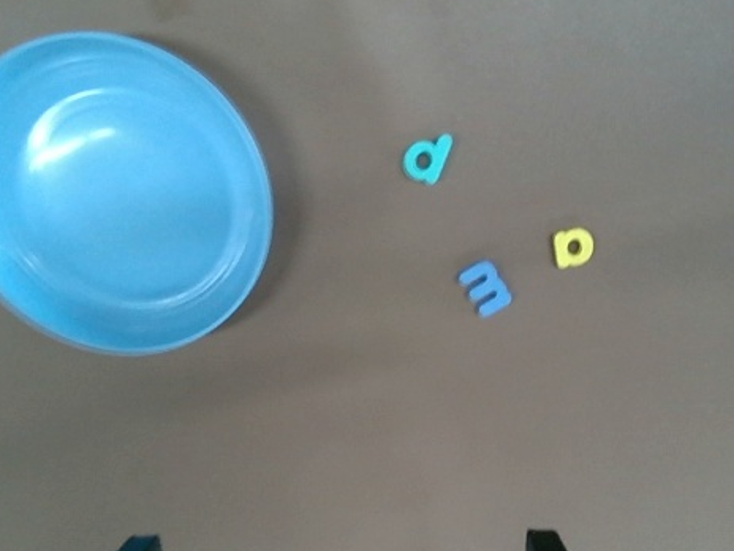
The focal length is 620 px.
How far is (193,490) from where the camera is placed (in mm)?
475

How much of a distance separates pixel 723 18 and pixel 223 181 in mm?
322

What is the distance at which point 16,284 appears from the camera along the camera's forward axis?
0.407 meters

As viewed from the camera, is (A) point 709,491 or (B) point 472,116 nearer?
(B) point 472,116

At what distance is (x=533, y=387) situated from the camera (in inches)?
17.49

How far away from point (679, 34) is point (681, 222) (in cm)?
11.8

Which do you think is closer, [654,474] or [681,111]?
[681,111]

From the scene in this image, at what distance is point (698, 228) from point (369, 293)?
227 mm

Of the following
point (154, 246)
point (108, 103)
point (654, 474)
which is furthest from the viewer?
point (654, 474)

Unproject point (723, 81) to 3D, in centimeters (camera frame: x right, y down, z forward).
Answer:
(22.3, -12.1, 38.1)

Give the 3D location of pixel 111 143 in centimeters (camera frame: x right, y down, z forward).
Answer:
(-16.0, -8.2, 39.4)

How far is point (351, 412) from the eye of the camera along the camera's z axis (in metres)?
0.453

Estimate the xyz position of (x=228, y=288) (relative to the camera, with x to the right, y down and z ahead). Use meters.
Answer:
(-0.091, 0.009, 0.409)

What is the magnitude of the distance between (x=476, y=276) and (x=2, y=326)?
336 mm

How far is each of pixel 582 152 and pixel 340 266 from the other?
17.5 centimetres

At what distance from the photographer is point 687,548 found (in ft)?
1.590

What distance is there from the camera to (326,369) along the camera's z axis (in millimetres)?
443

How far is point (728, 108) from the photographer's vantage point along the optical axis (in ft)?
1.264

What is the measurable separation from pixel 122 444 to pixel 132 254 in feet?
0.503

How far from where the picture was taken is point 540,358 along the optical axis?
438 mm

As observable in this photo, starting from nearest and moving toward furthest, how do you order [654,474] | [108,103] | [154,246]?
1. [108,103]
2. [154,246]
3. [654,474]

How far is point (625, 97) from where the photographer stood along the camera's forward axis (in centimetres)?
38.5

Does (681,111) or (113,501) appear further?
(113,501)
